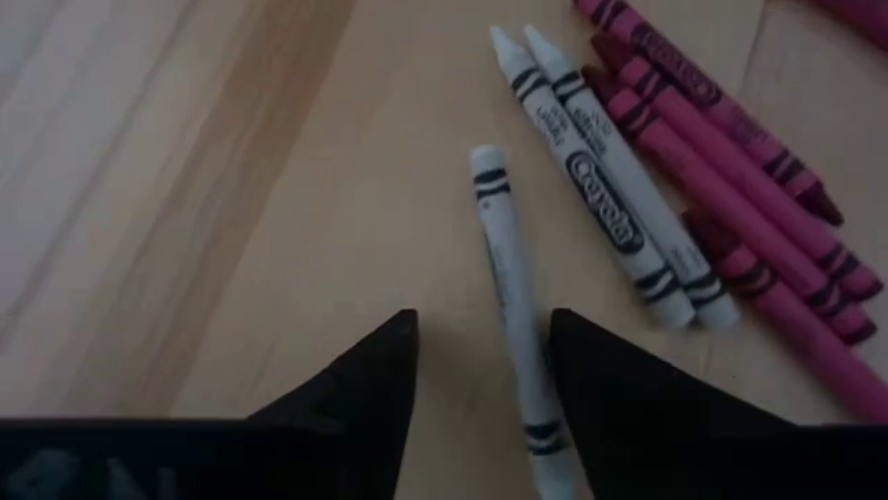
[request] Which is nearer the right edge of the frame, the magenta crayon @ (787, 165) or the silvery-grey crayon @ (643, 263)?
A: the magenta crayon
B: the silvery-grey crayon
[reply] A
[request] Moving the magenta crayon @ (787, 165) away from the photo's centre by pushing: which side is the pusher on, left or right?
A: left
B: right
[reply] A
[request] Which half of the frame is the worse place to drop a tool that must not touch the silvery-grey crayon @ (643, 263), right or left?
A: right
B: left
[reply] A
[request] If a horizontal line sweeps down the photo from its top edge, which would it touch first, the magenta crayon @ (787, 165) or the silvery-grey crayon @ (643, 263)?
A: the silvery-grey crayon
B: the magenta crayon
[reply] B
